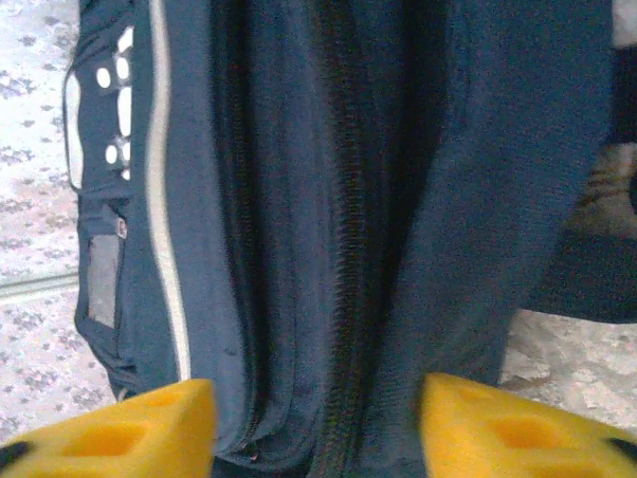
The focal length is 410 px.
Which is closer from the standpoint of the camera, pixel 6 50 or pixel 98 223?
pixel 98 223

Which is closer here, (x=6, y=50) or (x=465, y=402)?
(x=465, y=402)

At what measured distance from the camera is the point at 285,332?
0.449 feet

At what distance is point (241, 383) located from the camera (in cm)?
14.1

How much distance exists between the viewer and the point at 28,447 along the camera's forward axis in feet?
0.20

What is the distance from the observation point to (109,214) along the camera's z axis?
32.9 cm

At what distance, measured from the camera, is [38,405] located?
70.2cm

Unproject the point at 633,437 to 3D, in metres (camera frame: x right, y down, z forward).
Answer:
(0.049, 0.031, 0.064)

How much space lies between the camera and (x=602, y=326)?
0.13 m

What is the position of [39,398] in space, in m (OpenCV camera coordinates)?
(-0.488, 0.279, 0.707)

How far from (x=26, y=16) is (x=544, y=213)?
1.569ft

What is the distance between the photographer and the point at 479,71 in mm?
91

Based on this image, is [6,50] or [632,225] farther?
[6,50]

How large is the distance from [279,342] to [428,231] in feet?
0.23

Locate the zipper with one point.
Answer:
(343, 252)

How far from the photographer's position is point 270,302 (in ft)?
0.46

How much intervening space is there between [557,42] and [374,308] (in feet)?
0.24
